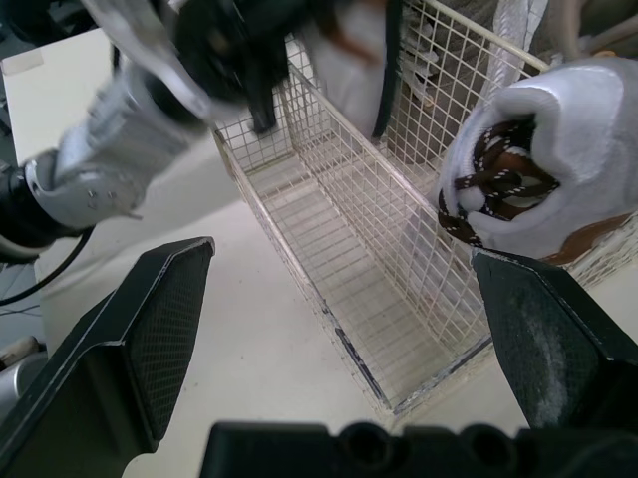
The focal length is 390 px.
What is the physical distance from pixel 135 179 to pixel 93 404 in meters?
0.22

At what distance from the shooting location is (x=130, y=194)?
26.0 centimetres

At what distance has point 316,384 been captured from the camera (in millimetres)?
280

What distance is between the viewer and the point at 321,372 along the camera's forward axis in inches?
11.22

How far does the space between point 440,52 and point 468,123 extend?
12.4 centimetres

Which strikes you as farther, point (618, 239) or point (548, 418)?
point (618, 239)

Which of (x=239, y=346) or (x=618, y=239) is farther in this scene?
(x=239, y=346)

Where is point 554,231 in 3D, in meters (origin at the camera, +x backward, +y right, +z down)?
(-0.141, 0.087, -0.003)

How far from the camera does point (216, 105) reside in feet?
0.66

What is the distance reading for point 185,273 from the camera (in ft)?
0.28

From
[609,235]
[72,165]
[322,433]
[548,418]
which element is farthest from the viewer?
[72,165]

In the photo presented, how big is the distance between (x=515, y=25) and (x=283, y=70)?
16.2 cm

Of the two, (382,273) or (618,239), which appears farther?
(382,273)

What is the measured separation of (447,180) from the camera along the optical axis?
0.537 feet

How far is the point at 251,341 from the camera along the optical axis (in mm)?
305

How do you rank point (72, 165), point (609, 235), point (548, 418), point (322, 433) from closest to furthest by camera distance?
point (322, 433), point (548, 418), point (609, 235), point (72, 165)

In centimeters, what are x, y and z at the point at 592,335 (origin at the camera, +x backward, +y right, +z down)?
(-6.2, 4.5, 1.6)

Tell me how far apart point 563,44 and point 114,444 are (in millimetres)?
199

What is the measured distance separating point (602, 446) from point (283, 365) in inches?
10.27

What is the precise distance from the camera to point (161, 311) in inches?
2.79

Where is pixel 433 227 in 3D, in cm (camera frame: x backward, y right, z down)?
(-19.6, 5.8, -0.6)

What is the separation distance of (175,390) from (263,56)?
0.16m

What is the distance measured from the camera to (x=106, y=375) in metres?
0.06
